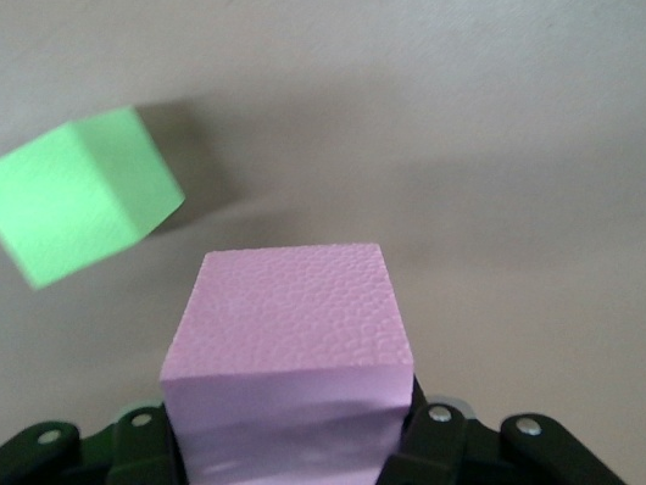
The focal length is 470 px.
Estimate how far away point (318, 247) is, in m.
0.159
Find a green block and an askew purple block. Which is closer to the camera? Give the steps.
Green block: pixel (77, 195), depth: about 20.9 cm
Askew purple block: pixel (285, 378), depth: about 10.4 cm
Compare the depths: 10.4 < 20.9
Closer: askew purple block
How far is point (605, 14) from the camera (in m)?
0.237
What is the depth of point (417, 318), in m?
0.288
